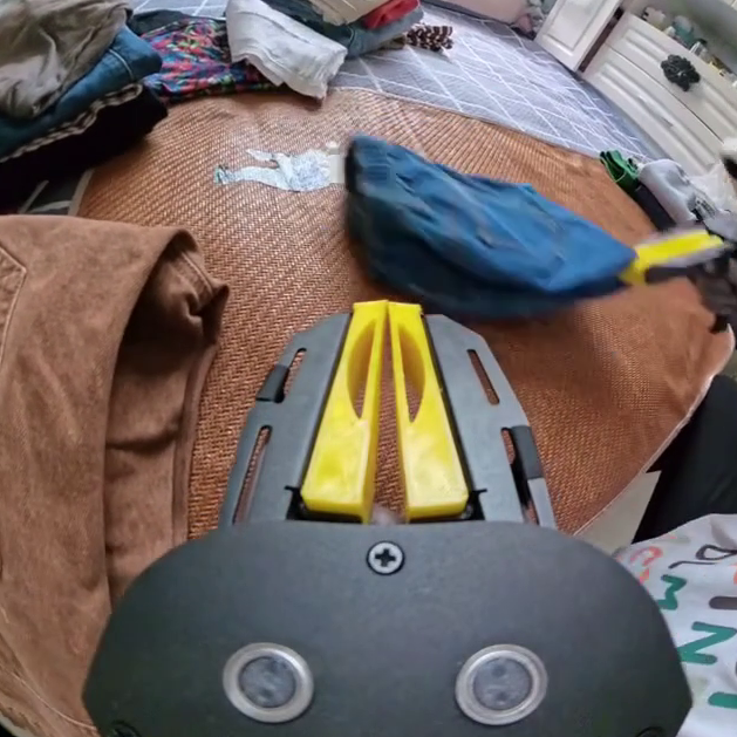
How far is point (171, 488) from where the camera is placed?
0.305 m

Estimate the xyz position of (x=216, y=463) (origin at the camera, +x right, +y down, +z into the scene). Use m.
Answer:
(-0.167, 0.109, 0.343)

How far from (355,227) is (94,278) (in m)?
0.401

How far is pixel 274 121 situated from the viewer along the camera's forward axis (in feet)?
1.921

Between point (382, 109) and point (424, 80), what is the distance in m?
0.455

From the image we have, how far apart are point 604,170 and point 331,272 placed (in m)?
1.613

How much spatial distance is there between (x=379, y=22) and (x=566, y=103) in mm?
1716

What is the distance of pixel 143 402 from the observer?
1.015 feet

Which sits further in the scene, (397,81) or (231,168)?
(397,81)

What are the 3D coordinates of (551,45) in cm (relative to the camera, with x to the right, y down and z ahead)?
(196.1, -335.3, 201.2)

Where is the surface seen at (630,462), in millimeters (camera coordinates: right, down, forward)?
(535, 224, 550)

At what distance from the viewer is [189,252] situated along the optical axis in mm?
348

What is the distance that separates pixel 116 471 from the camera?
26.2 cm

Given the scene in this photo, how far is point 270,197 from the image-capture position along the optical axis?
49.9 cm

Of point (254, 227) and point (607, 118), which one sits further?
point (607, 118)

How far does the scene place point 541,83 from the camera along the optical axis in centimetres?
156.9

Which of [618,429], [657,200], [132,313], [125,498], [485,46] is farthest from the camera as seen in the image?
[485,46]

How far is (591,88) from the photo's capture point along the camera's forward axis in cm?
193.7

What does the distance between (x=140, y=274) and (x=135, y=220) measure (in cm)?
23.7

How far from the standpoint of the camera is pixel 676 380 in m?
0.691

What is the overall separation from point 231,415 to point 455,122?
3.450 ft

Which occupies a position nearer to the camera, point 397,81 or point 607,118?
point 397,81

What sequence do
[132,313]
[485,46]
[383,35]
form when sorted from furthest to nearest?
[485,46]
[383,35]
[132,313]
